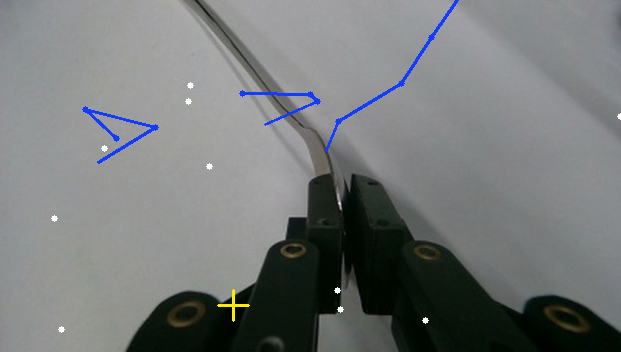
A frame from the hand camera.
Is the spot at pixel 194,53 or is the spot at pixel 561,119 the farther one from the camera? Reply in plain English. The spot at pixel 194,53 is deeper.
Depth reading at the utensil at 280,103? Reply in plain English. I'd say 5.2 inches.
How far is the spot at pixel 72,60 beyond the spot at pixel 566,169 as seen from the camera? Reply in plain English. Approximately 2.3 inches.
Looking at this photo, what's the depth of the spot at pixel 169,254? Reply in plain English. The camera is 4.7 inches from the spot at pixel 169,254.
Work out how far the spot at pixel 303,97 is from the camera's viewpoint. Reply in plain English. Somewhere near 5.1 inches.
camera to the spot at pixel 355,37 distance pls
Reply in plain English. 5.3 inches or so.
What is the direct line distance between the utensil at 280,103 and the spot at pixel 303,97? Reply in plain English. About 0.4 inches apart.
